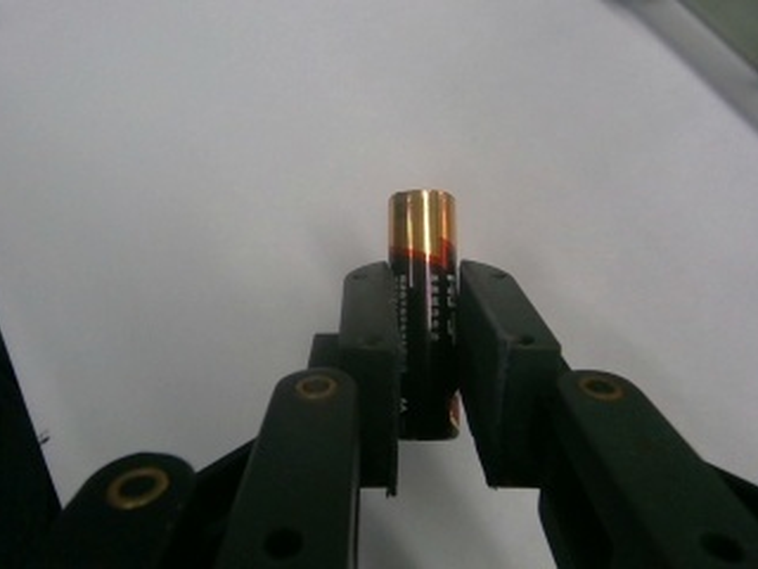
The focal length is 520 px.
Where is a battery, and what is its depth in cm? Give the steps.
Location: (422, 224)
Endpoints: (422, 190), (425, 439)
Size in the image = sqrt((425 - 422)^2 + (439 - 190)^2) = 249 px
True size: about 5.0 cm
Depth = focal length * true size / size in the image = 520 * 5.0 / 249 = 10.4 cm
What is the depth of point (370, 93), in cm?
17.0
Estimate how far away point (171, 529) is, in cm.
5.2
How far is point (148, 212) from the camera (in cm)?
16.4
